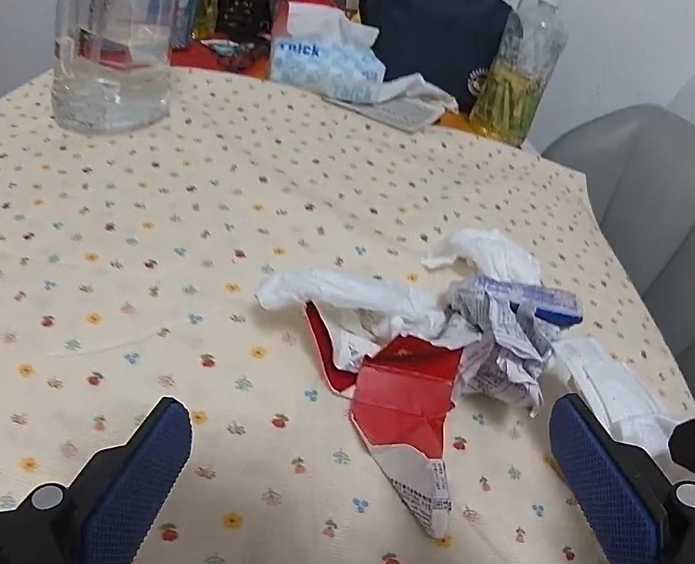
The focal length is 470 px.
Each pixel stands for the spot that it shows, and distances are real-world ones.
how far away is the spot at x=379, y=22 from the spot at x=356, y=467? 60.1 centimeters
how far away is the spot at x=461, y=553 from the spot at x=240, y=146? 35.3 centimeters
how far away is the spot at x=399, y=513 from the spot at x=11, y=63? 131.7 centimeters
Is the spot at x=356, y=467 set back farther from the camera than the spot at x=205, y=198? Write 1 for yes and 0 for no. 0
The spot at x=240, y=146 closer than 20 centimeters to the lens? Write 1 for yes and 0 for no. 0
